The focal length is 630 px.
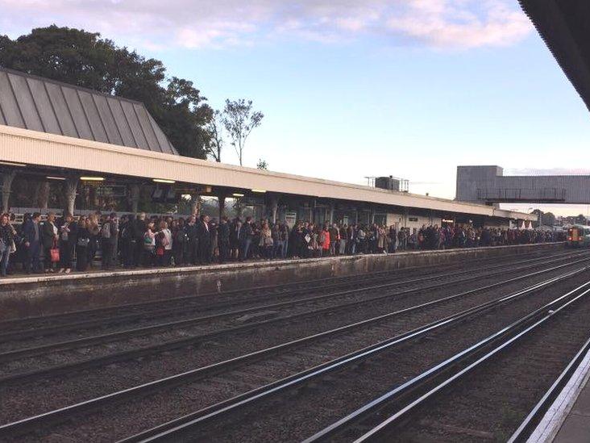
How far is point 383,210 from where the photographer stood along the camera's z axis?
126 feet

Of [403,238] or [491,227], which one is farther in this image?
[491,227]

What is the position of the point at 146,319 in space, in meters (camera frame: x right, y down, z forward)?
(-3.21, 2.12, 13.39)

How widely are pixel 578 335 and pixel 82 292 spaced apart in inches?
456

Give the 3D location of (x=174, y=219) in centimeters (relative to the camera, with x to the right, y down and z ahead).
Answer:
(-382, -5, 1972)

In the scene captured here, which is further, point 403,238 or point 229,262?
point 403,238

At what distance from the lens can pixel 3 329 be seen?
11.8 metres

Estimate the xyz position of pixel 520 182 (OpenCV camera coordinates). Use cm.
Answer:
(2750, -472, 7723)

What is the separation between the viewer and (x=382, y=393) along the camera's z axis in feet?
27.5

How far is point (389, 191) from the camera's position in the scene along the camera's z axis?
35.3 metres

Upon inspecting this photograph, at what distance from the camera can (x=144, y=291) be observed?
17103mm

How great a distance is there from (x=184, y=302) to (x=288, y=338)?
5519 millimetres

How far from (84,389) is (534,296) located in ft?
55.1

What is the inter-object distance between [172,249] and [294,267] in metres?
5.92

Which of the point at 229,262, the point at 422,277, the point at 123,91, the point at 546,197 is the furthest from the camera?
the point at 546,197

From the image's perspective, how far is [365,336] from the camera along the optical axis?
12.5 m

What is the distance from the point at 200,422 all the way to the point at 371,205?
30.4m

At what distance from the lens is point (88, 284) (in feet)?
50.6

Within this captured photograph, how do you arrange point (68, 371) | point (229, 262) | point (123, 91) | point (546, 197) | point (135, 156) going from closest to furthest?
point (68, 371) < point (135, 156) < point (229, 262) < point (123, 91) < point (546, 197)

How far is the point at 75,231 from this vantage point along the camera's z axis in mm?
16272

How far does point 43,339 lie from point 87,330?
1124mm

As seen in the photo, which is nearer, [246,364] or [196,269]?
[246,364]

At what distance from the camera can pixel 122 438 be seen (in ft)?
20.3
